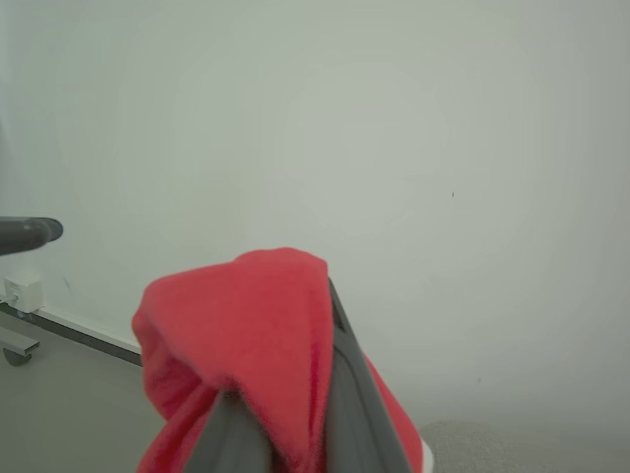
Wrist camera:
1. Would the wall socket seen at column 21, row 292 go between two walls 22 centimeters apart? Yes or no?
Yes.
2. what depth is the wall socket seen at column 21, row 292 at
Approx. 86.1 centimeters.
